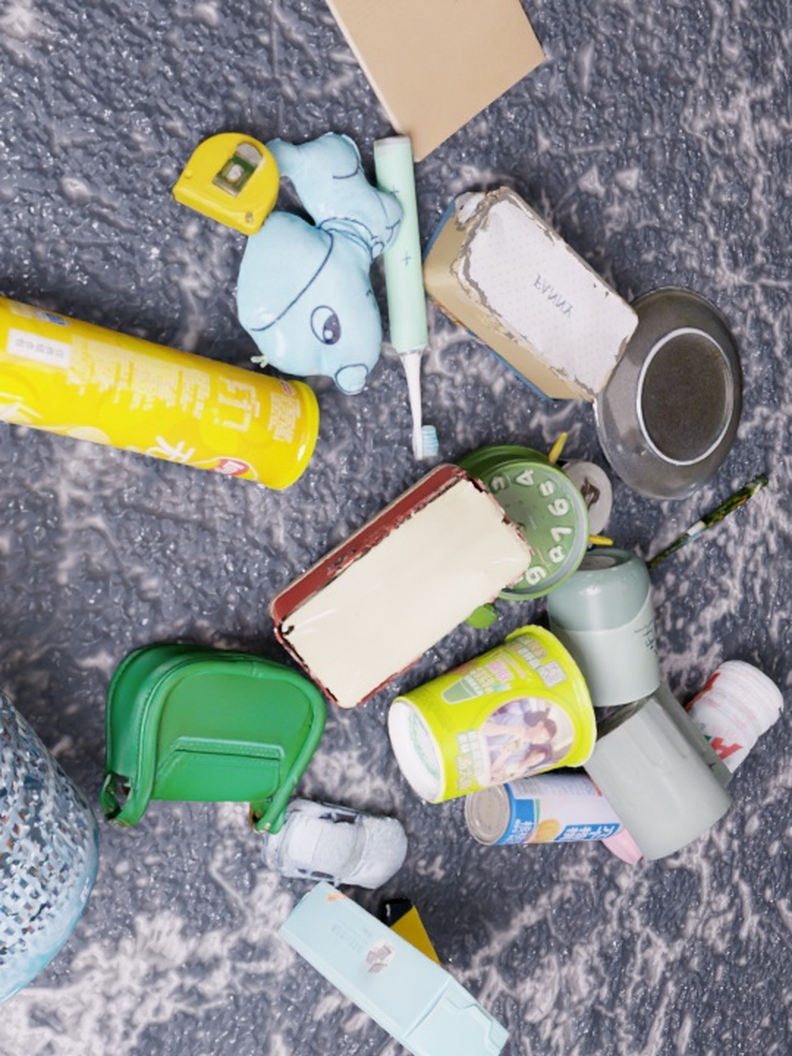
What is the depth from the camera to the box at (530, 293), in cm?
99.4
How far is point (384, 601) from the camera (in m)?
0.861
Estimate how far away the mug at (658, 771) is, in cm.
106.7
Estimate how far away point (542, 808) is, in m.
1.038
